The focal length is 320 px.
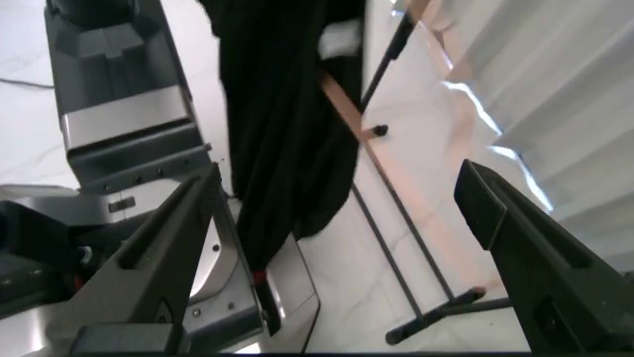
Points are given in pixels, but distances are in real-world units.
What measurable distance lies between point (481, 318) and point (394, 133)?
78.3 cm

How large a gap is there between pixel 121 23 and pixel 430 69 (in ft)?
4.976

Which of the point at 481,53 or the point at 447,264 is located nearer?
the point at 447,264

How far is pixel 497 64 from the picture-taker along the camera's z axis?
4.742 feet

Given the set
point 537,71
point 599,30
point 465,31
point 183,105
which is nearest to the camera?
point 183,105

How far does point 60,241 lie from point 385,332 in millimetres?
988

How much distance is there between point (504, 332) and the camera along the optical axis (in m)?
1.098

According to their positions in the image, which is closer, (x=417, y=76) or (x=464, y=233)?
(x=464, y=233)

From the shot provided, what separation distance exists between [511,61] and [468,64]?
191 millimetres

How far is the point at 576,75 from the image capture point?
3.717ft

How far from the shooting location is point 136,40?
0.424 m

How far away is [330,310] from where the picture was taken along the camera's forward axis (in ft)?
3.358

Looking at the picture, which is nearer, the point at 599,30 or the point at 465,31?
the point at 599,30

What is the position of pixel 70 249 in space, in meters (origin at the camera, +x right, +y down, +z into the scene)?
(-0.211, 0.061, 0.274)

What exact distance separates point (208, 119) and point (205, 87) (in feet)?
0.514

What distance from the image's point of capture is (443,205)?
1281mm

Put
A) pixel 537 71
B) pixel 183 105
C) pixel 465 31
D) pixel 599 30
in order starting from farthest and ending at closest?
pixel 465 31, pixel 537 71, pixel 599 30, pixel 183 105

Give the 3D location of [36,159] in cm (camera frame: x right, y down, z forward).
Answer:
(-87.9, -6.1, 99.8)

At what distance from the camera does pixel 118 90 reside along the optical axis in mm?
393

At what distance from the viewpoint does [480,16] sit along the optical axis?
4.799ft

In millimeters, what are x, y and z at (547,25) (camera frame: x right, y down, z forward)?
(893, -586, 1203)

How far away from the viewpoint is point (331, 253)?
3.630 ft

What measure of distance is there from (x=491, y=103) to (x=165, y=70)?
1549 millimetres
